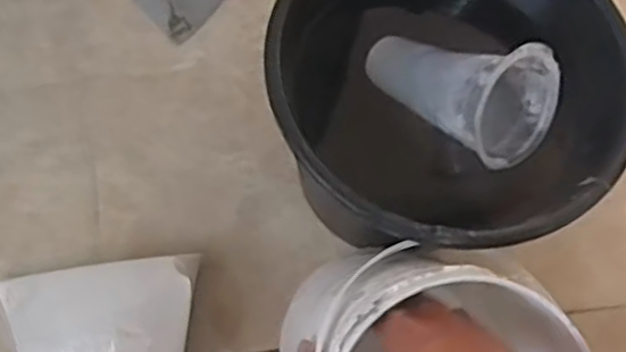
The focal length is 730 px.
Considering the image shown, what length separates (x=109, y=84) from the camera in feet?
2.381

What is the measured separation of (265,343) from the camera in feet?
2.134

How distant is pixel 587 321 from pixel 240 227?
0.332m

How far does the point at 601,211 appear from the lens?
0.736m

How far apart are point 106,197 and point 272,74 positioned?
23.6 centimetres

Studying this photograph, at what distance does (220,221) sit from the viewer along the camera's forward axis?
676 millimetres

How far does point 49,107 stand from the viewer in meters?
0.710

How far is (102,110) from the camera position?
2.346ft

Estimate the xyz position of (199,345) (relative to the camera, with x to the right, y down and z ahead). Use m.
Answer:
(-0.104, 0.153, 0.636)

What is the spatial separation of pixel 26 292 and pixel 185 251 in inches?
5.72

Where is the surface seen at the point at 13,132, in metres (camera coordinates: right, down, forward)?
(-0.296, -0.043, 0.693)

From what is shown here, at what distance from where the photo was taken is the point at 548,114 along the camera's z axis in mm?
609

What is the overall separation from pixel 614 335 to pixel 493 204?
0.619 feet

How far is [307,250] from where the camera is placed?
0.681 meters

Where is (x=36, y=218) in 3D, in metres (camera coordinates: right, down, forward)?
(-0.263, 0.040, 0.664)

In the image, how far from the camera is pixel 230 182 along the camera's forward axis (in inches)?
27.98

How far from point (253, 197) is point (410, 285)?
273mm
